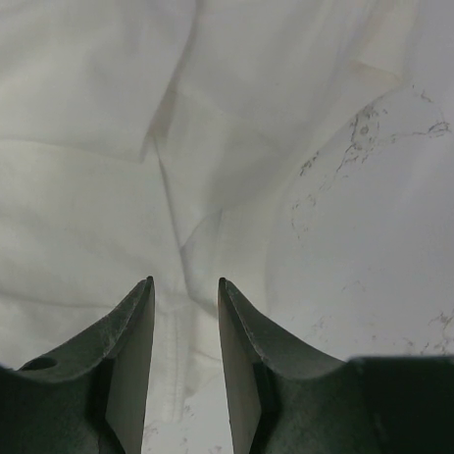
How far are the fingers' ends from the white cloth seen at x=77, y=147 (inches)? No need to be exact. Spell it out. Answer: Three inches.
